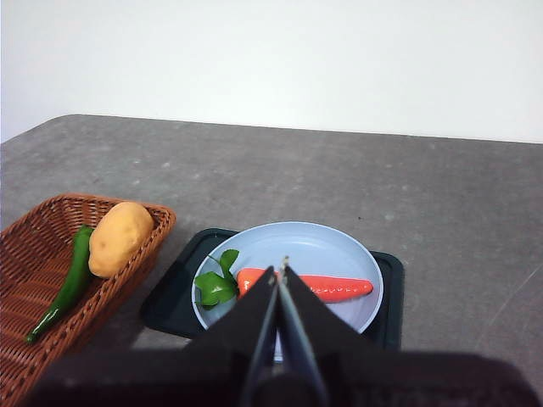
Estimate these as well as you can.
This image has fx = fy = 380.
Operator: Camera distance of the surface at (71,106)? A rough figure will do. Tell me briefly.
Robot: I'd estimate 96 cm.
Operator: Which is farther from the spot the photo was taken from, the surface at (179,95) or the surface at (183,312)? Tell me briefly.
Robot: The surface at (179,95) is the farther one.
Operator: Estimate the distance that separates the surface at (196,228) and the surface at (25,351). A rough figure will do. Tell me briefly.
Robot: Approximately 24 cm.
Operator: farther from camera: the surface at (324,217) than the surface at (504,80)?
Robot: No
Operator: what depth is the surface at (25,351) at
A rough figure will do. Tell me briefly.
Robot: 38 cm.
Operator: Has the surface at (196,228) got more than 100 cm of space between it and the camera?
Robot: No
